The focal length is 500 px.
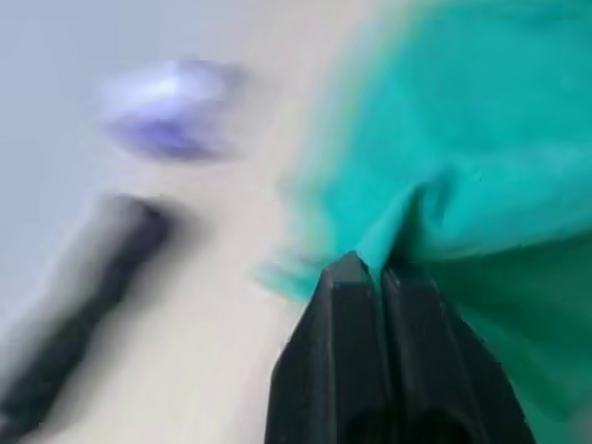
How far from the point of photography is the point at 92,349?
1.444ft

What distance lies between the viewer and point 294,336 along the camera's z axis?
7.5 cm

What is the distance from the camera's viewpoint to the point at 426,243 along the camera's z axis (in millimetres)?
90

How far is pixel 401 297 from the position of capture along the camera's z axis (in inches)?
2.80

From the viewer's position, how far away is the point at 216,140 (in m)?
0.524

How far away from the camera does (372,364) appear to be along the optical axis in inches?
2.49

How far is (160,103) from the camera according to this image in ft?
1.772

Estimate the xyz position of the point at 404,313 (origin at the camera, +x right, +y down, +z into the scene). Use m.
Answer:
(0.015, 0.013, 0.069)

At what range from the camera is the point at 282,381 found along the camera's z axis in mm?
65

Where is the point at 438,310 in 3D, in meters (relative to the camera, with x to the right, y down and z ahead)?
(0.020, 0.013, 0.069)

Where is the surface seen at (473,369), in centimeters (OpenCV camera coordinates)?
(2.3, 1.9, 6.3)

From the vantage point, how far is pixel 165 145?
0.543 m
